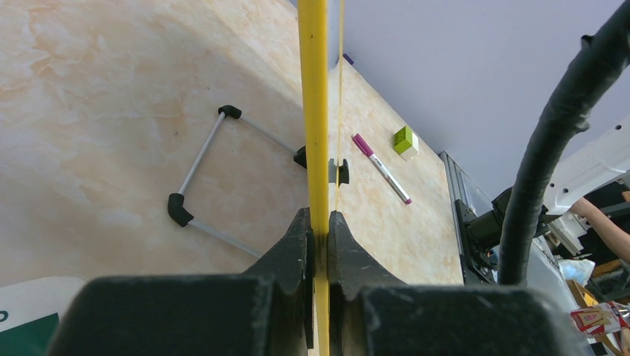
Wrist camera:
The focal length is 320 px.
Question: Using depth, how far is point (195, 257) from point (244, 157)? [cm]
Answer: The straight-line distance between point (195, 257) and point (244, 157) is 12.2 centimeters.

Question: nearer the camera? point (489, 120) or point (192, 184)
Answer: Measured from the camera, the closer of point (489, 120) and point (192, 184) is point (192, 184).

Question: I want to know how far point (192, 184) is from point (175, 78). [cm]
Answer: Point (175, 78) lies at a distance from point (192, 184) of about 12.4 centimeters.

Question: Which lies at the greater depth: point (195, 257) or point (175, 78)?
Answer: Of the pair point (195, 257) and point (175, 78), the one farther out is point (175, 78).

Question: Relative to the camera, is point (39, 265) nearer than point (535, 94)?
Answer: yes

